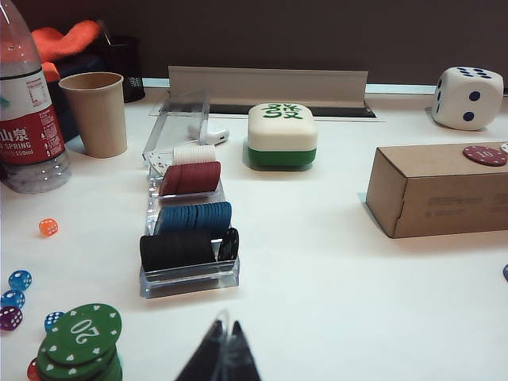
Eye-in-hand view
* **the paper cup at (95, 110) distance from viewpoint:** 43.5cm
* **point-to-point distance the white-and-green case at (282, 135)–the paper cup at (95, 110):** 22.6cm
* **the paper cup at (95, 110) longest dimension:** 10.8cm
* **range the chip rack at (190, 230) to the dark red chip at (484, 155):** 28.4cm
